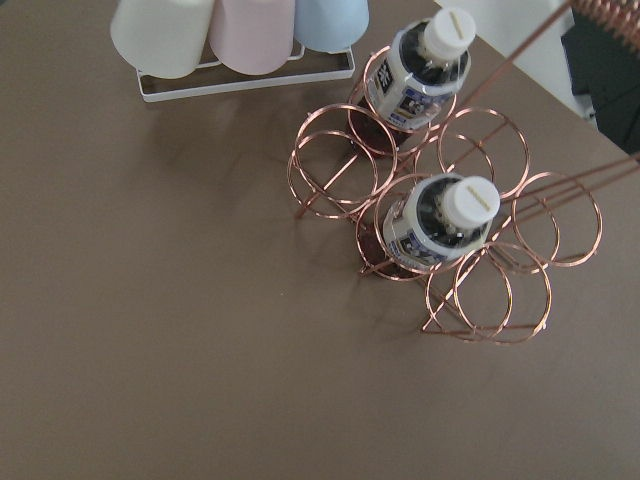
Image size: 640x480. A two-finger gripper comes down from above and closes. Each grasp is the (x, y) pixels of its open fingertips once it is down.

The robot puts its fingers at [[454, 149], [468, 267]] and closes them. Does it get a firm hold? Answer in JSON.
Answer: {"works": true}

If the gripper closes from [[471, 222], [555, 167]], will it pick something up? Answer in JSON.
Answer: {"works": false, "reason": "finger_hits_object"}

